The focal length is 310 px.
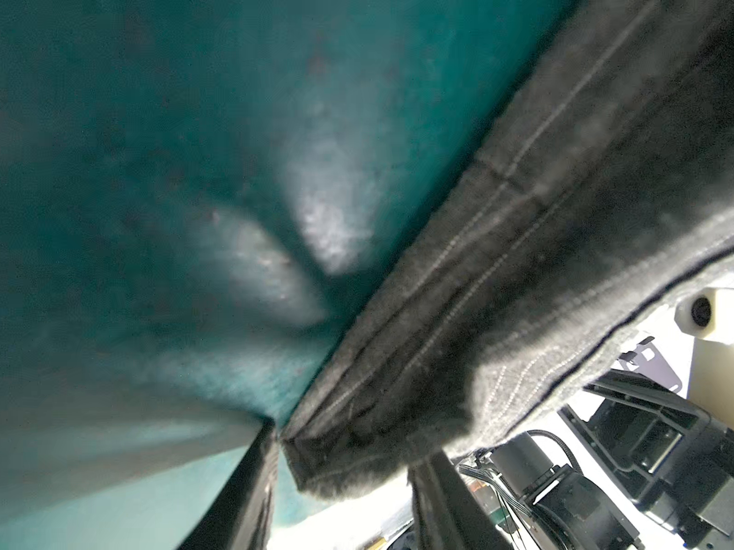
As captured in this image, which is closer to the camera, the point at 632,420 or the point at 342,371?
the point at 342,371

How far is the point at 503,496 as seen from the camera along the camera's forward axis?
439 millimetres

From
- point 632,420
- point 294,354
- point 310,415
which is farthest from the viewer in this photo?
point 632,420

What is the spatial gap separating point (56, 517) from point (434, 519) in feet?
0.289

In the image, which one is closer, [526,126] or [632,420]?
[526,126]

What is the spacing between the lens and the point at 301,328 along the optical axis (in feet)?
0.227

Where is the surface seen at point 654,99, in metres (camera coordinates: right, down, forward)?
(0.043, -0.025, 0.050)

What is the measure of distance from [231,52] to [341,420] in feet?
0.304

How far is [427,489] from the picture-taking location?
80mm

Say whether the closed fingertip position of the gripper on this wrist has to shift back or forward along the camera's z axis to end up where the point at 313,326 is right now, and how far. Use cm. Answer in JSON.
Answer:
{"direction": "back", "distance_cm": 2.4}

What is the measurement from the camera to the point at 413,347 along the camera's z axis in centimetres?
8.2

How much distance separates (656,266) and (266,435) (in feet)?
0.304

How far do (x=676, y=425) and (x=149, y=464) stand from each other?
0.286 m

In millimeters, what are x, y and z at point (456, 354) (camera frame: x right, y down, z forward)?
(22, 19, 81)

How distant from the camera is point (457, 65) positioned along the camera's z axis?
4.4cm

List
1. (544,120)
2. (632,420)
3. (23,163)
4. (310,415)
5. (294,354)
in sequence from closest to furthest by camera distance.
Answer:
(23,163) < (544,120) < (294,354) < (310,415) < (632,420)

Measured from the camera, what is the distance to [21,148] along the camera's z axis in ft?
0.088

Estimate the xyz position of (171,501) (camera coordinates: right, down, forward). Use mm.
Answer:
(-59, 64, 90)

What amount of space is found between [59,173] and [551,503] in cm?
52.9

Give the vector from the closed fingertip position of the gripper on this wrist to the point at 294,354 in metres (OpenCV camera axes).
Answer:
(-0.009, -0.031, -0.021)

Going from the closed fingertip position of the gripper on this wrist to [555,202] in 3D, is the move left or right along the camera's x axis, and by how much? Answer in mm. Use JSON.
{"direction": "right", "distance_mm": 44}

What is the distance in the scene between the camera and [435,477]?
0.077 meters

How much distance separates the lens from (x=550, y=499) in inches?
16.07

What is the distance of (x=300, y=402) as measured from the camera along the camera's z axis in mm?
92

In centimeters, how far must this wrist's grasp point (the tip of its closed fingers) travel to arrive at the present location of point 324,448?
0.8

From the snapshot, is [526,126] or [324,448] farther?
[324,448]
